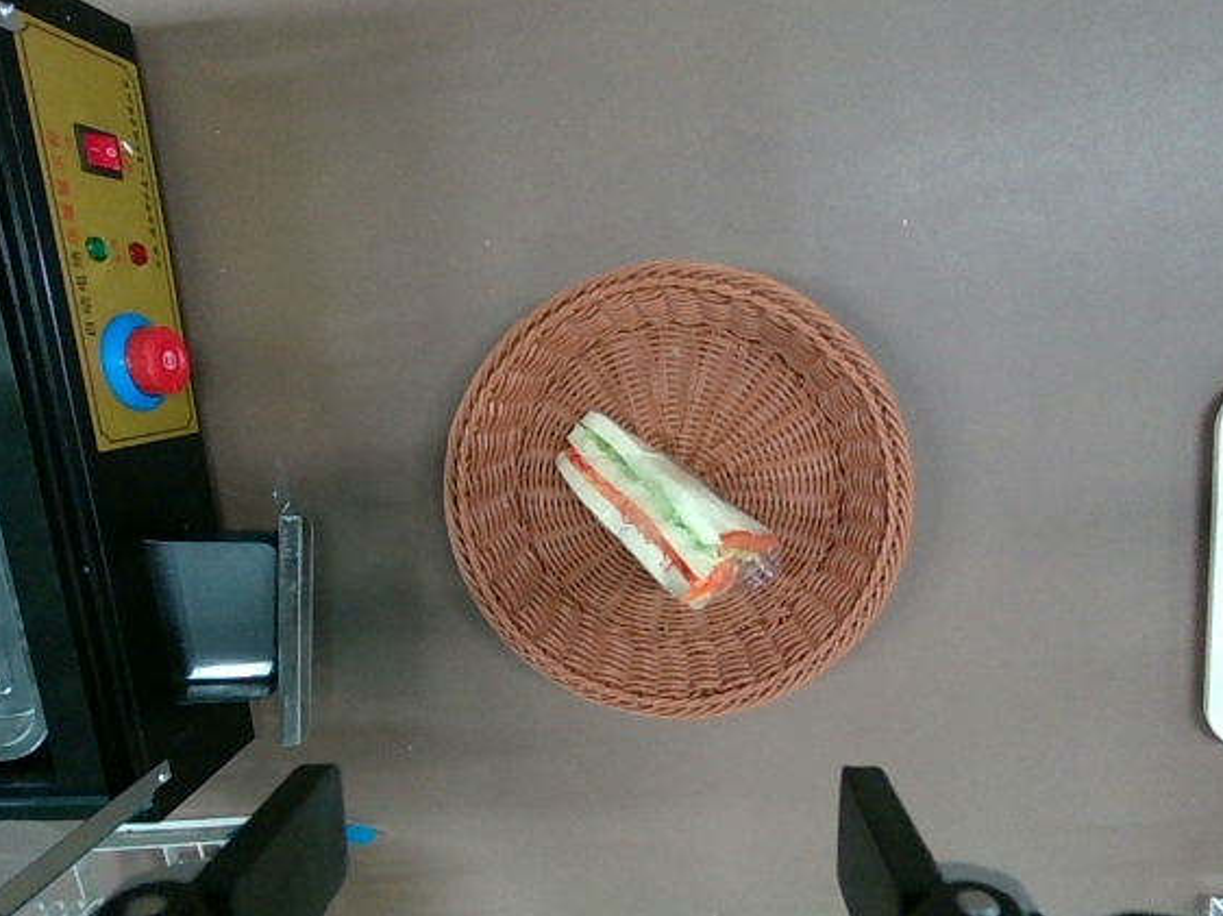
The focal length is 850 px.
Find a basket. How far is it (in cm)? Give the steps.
Pixel: (721, 366)
Edge pixels: (515, 326), (843, 654)
Apparent size = sqrt((843 - 515)^2 + (654 - 326)^2) = 464 px
Real size ≈ 29.1 cm
Depth = focal length * real size / apparent size = 850 * 29.1 / 464 = 53.3 cm
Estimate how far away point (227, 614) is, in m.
0.55
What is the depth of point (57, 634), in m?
0.46
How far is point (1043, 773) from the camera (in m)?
0.62
